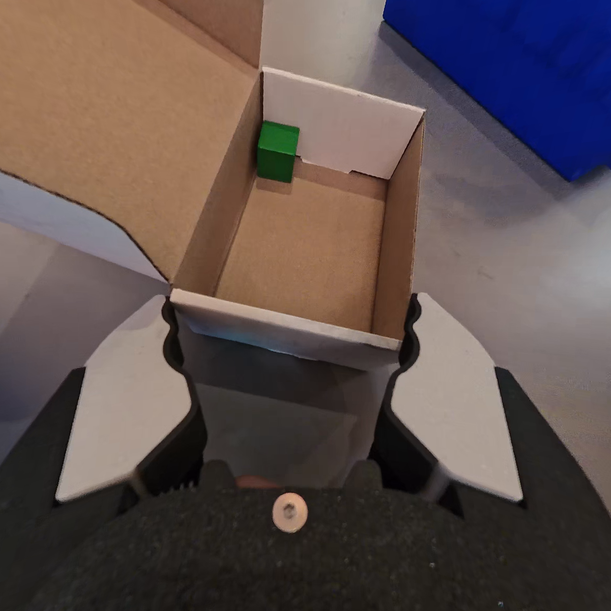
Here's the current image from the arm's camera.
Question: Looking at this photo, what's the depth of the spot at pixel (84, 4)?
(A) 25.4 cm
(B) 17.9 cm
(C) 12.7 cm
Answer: (C)

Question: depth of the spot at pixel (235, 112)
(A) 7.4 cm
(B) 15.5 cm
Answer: (B)

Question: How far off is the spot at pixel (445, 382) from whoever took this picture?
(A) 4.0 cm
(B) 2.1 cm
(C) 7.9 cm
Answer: (C)

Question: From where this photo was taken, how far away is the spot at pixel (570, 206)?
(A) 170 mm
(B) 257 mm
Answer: (B)

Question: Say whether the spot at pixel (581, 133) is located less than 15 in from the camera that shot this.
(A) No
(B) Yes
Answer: (B)

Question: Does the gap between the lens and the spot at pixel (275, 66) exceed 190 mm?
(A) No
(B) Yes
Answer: (B)

